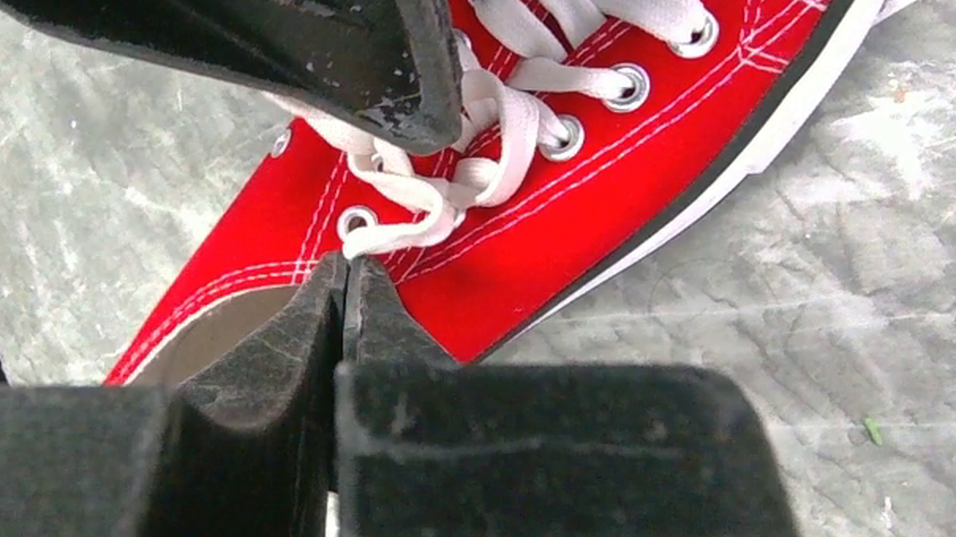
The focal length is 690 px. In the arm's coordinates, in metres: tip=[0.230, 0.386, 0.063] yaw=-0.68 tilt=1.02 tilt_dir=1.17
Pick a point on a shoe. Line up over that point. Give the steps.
Shoe: pixel (585, 206)
Going straight down, the gripper lands at: (436, 268)
Error right in the picture ≈ 0.048 m
Error up in the picture ≈ 0.014 m
Picture right, in the arm's axes = (cos(yaw), sin(yaw)) = (cos(-0.68), sin(-0.68)) = (0.778, -0.629)
Picture up, in the arm's axes = (-sin(yaw), cos(yaw)) = (0.629, 0.778)
Move = error right × picture right + error up × picture up = 0.048 × (0.778, -0.629) + 0.014 × (0.629, 0.778) = (0.046, -0.019) m
Target = tip + move = (0.230, 0.386) + (0.046, -0.019) = (0.276, 0.367) m
Distance to move = √(0.046² + (-0.019)²) = 0.050 m
Lined up to begin with (within 0.02 m)? 0.050 ≥ 0.02, so no
